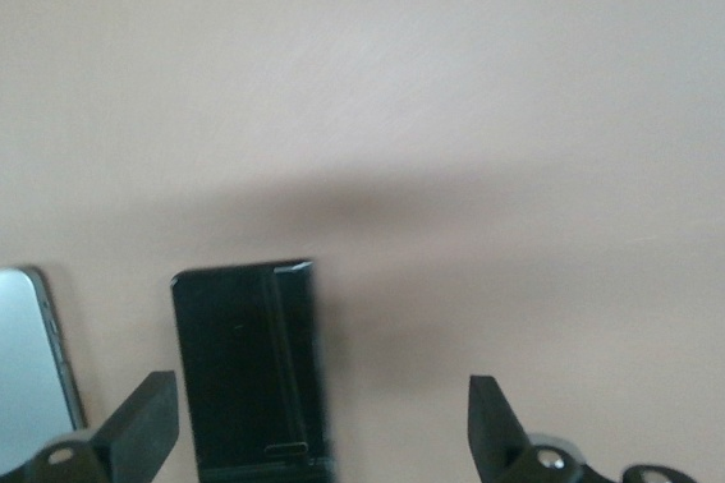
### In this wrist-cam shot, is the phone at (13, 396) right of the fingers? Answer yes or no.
No

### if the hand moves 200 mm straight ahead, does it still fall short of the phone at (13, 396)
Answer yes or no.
No

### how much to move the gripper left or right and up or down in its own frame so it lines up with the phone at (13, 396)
168 mm to the left and 49 mm down

